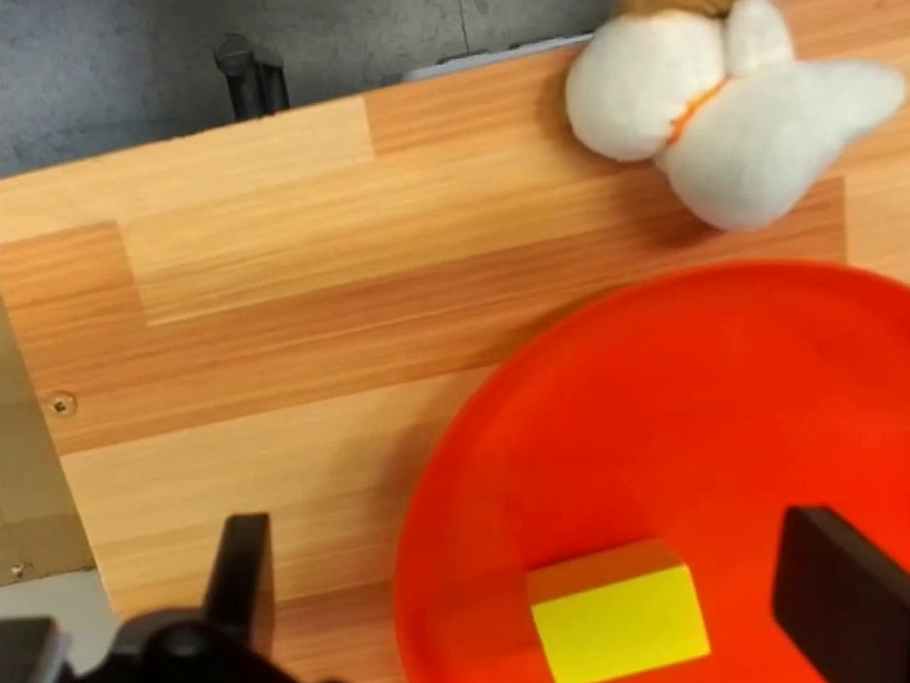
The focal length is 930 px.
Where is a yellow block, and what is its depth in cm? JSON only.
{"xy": [621, 629], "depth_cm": 24.5}
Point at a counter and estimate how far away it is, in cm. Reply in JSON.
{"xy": [270, 274], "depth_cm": 25.1}
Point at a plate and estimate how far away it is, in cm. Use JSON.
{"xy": [739, 403], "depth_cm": 26.3}
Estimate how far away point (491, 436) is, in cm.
26.5
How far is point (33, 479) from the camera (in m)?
0.378
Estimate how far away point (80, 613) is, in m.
0.369
